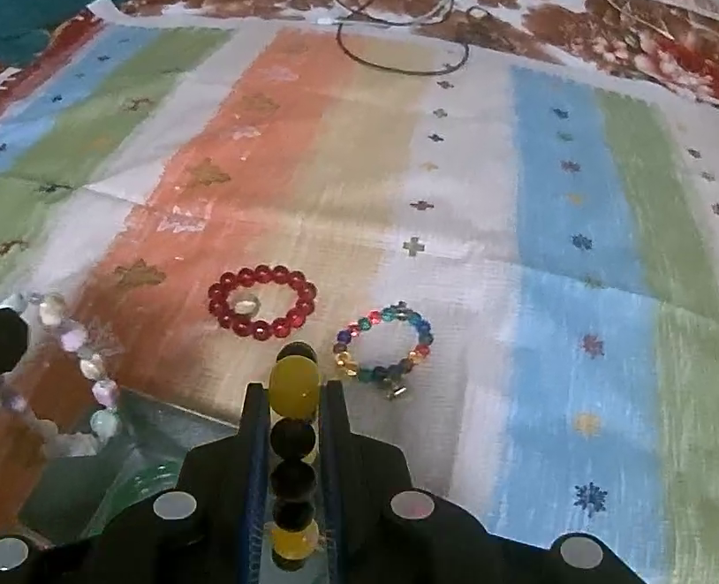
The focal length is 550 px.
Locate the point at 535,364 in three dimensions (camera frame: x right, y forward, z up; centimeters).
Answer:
(11.9, 35.1, -4.9)

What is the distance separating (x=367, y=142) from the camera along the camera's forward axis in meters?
0.512

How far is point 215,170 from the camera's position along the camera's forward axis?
0.471 metres

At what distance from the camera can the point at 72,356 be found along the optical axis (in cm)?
31.8

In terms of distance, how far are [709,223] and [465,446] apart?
378 millimetres

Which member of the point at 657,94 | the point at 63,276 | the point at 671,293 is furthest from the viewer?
the point at 657,94

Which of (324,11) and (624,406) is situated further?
(324,11)

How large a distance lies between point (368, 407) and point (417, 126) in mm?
325

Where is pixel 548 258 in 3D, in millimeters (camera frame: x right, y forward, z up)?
(153, 419, 26)

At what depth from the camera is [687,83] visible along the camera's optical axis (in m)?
0.698

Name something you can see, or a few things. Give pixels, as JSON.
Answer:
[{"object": "pale glass-bead bracelet", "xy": [79, 381]}]

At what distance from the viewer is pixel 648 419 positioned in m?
0.328

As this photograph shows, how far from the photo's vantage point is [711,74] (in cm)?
70.3

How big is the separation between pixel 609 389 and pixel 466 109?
0.355 metres

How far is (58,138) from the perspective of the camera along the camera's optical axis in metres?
0.503

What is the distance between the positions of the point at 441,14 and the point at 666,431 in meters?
0.677

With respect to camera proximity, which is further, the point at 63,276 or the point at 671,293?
the point at 671,293

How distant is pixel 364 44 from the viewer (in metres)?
0.663
